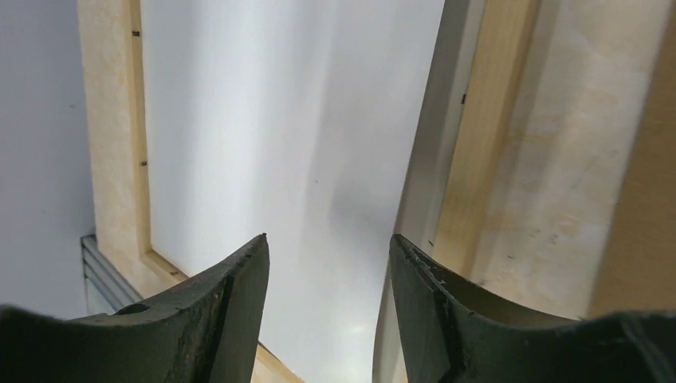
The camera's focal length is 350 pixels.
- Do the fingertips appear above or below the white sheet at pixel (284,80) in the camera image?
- below
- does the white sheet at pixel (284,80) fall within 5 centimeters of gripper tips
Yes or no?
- no
